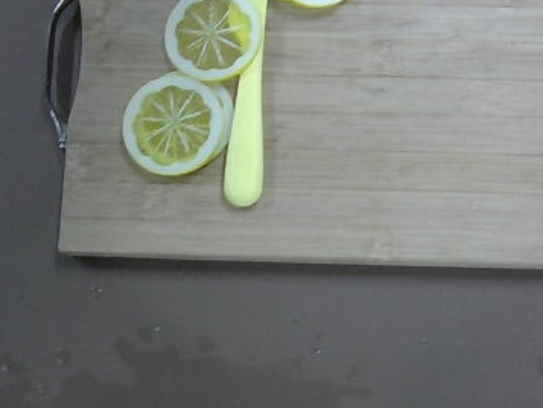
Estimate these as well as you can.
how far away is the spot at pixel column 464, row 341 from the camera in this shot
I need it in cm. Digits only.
40
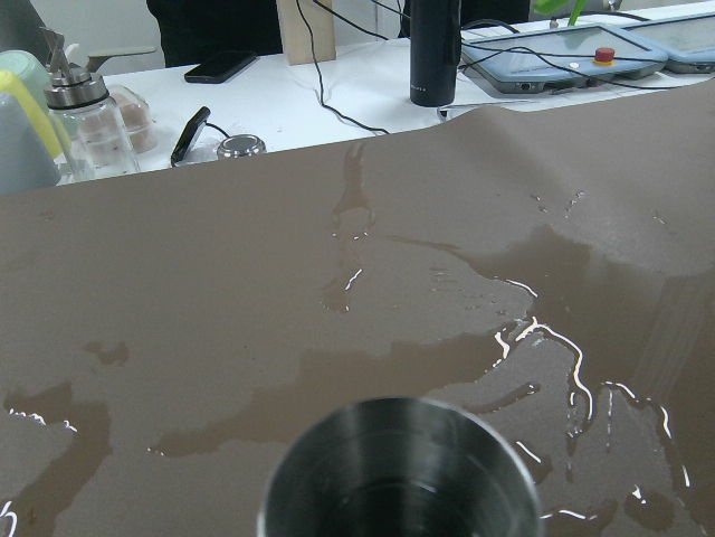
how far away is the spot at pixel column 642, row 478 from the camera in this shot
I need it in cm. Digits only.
21
